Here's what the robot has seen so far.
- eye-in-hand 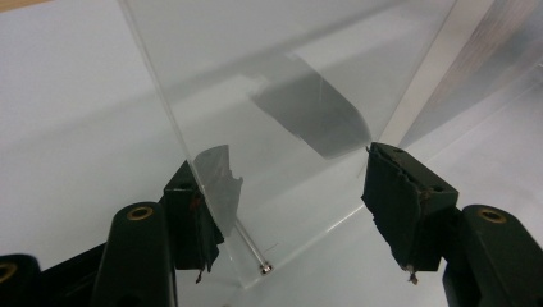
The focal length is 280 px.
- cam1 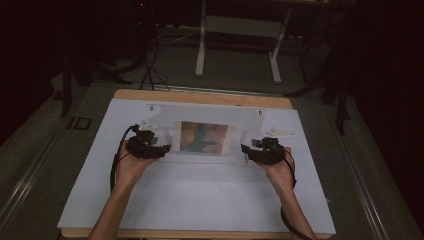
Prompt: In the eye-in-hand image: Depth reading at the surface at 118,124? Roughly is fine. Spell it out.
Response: eight inches

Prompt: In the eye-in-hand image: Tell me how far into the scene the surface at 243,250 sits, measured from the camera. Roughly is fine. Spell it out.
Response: seven inches

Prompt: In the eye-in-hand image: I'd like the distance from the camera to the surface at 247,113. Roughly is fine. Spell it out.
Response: eight inches

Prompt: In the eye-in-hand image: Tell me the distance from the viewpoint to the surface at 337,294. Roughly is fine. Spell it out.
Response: six inches

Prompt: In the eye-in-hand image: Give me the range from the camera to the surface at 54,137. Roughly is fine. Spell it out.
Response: seven inches

